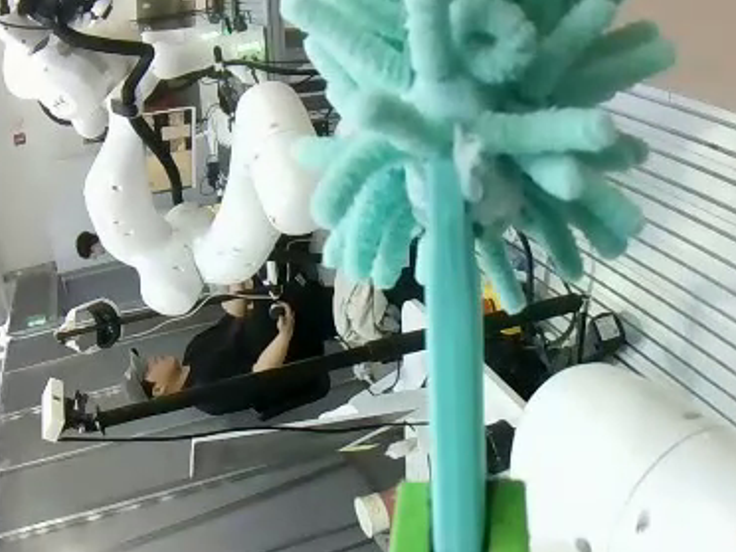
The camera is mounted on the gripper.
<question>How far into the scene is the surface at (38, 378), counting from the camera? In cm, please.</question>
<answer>Around 465.0 centimeters.</answer>
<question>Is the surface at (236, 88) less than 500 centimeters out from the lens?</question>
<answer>Yes</answer>
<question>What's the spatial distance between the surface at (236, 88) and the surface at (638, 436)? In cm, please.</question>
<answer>It's about 247.7 centimeters.</answer>
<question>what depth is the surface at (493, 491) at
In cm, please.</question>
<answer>Maybe 13.1 centimeters.</answer>
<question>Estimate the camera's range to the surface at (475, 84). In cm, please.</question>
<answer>11.5 centimeters from the camera.</answer>
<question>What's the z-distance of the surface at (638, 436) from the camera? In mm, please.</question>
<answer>Approximately 356 millimeters.</answer>
